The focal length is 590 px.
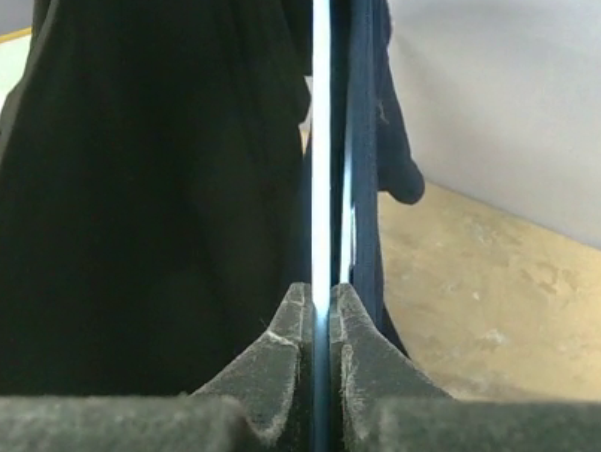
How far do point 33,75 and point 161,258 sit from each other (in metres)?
0.110

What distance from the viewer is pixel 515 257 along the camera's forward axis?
626mm

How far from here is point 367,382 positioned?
8.4cm

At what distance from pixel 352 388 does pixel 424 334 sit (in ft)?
1.763

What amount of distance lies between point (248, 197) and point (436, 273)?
1.189ft

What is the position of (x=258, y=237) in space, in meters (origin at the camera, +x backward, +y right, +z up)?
(-0.330, -0.023, -0.007)

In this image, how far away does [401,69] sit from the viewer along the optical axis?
583mm

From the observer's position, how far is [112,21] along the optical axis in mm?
251

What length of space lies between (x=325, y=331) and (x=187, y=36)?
0.216 metres

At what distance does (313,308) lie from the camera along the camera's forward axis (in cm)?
12.3

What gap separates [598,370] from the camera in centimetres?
55.0

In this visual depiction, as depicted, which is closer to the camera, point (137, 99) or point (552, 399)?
point (137, 99)

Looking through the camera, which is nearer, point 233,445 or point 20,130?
point 233,445

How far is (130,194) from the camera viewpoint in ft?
0.910

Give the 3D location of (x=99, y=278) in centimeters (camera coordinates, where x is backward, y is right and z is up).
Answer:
(-27.4, -9.3, -2.4)

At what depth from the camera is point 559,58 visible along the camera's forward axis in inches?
18.41

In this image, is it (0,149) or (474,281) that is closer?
(0,149)
